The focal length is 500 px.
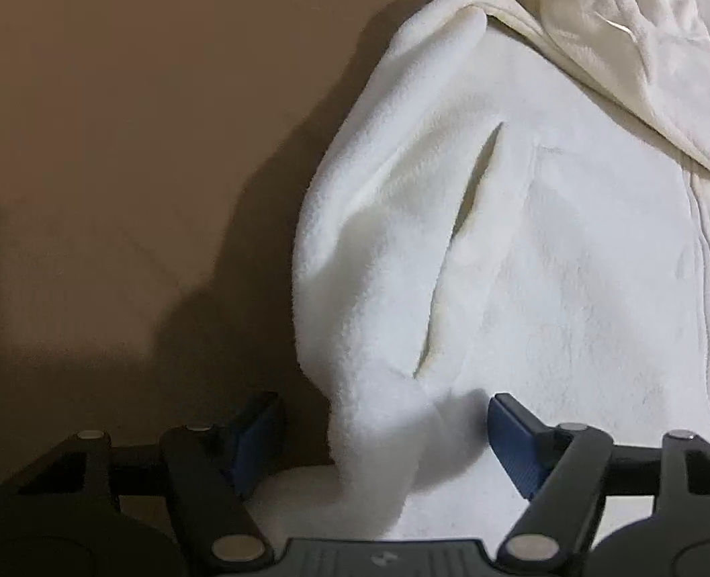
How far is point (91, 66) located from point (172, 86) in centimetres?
4.7

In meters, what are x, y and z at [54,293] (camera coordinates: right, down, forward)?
(-0.111, 0.001, 0.160)

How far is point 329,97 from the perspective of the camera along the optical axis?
240 millimetres

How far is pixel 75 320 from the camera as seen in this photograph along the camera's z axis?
0.521ft

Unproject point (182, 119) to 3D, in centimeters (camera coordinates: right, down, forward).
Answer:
(-7.8, -7.6, 20.8)

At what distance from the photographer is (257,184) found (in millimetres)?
205

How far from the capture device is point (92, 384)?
0.498 feet

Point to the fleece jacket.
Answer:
[577, 273]

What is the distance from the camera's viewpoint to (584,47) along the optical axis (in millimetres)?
265

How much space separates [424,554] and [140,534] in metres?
0.041

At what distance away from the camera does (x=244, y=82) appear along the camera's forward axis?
22.8 cm

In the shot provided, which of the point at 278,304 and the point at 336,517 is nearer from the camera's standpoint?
the point at 336,517

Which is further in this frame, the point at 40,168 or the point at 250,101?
the point at 250,101

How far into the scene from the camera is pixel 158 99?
0.209 metres

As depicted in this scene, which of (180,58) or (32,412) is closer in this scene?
(32,412)

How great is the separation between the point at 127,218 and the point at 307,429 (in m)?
0.106

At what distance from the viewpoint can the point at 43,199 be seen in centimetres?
17.2

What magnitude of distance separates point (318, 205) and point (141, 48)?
0.148m
